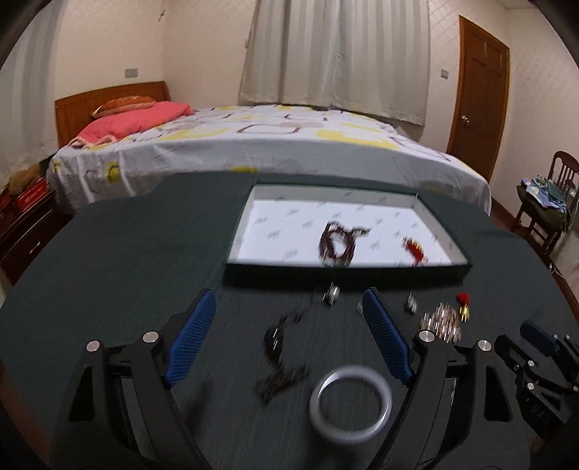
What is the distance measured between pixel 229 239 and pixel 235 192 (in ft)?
0.547

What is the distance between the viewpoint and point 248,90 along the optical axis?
5.413 feet

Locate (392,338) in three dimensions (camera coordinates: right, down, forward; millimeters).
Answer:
(41, 42, 75)

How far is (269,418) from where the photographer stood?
0.426 ft

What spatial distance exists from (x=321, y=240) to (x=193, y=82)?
7.257ft

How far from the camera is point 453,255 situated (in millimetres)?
280

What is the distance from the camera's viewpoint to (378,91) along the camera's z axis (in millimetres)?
1502

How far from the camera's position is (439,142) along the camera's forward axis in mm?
1748

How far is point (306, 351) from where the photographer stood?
18.3cm

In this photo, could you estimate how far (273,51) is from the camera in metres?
1.424

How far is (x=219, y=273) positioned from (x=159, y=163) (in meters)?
0.571

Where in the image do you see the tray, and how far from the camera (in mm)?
(239, 235), 291 mm

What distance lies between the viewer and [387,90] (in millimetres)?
1485

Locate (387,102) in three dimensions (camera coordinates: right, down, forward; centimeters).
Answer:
(83.7, -112.6, 154.9)

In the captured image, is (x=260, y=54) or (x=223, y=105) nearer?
(x=260, y=54)

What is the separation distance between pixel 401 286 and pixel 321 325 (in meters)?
0.117

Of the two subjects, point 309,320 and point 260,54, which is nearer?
point 309,320

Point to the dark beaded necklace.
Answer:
(338, 244)

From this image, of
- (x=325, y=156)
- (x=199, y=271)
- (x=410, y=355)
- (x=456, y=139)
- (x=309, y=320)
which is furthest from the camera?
(x=456, y=139)
